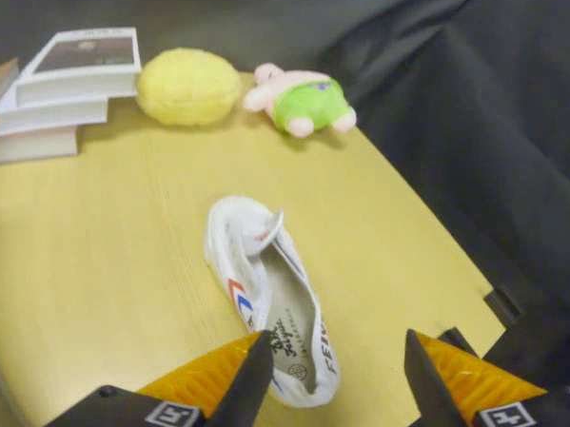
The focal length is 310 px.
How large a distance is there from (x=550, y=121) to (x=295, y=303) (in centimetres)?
93.7

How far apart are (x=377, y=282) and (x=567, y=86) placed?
0.895 metres

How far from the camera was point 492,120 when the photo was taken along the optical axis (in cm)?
77.3

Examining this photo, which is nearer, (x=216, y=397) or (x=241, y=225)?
(x=216, y=397)

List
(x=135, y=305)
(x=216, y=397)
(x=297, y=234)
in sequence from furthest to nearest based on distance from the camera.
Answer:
1. (x=297, y=234)
2. (x=135, y=305)
3. (x=216, y=397)

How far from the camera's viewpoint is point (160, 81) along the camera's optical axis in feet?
1.275

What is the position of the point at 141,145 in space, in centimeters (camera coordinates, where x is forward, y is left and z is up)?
(41.3, 21.5, 11.2)

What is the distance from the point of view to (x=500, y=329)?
0.329 meters

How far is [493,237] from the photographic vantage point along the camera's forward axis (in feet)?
2.804

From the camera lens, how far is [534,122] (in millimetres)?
672

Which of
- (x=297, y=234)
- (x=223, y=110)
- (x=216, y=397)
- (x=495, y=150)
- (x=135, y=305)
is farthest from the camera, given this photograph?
(x=495, y=150)

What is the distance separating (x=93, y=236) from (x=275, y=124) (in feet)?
1.176

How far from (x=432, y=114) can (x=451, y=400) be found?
109.2 centimetres

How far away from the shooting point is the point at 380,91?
3.293ft

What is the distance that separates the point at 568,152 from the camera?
60.4 centimetres

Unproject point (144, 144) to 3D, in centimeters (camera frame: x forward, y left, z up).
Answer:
(41.6, 21.2, 11.4)

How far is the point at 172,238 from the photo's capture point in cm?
32.3

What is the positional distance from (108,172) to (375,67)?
887 mm

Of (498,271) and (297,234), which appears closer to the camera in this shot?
(297,234)

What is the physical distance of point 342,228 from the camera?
40.6 cm

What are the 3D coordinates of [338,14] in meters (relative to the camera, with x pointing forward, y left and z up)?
(0.704, -0.112, 0.648)

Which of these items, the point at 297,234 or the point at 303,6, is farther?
the point at 303,6

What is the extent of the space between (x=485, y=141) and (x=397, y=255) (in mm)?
712
